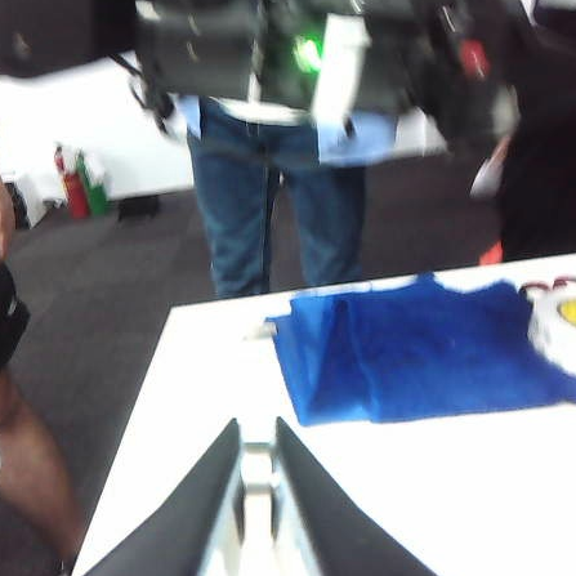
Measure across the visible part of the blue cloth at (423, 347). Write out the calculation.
Real span ≈ 19.7 cm
Opposite edges: (280, 360), (527, 338)
Apparent span = √((527 − 280)² + (360 − 338)²) = 248 px
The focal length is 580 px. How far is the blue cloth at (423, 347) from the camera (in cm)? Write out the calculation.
Depth = focal length × real span ÷ apparent span = 580 × 19.7 ÷ 248 = 46.1 cm
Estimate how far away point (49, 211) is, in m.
3.274
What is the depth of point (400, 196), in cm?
246.7
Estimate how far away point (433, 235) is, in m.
2.071
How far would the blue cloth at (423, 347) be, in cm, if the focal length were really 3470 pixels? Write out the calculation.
Depth = focal length × real span ÷ apparent span = 3470 × 19.7 ÷ 248 = 275.6 cm
